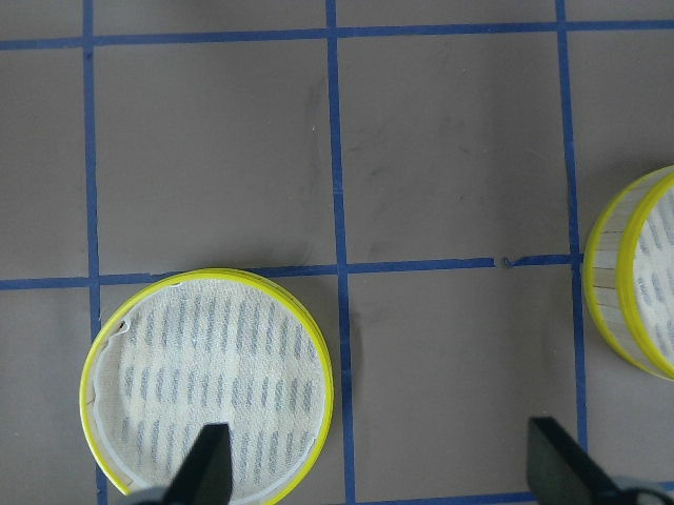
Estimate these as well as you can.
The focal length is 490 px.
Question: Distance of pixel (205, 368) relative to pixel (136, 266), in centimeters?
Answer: I get 12.3 centimeters.

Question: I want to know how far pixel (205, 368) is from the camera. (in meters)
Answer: Roughly 0.457 meters.

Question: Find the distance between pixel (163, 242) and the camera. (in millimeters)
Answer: The depth is 481 millimeters.

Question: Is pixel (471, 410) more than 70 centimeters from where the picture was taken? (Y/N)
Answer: N

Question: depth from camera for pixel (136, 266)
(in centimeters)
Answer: Somewhere near 47.9 centimeters.

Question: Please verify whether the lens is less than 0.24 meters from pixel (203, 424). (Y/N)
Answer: N

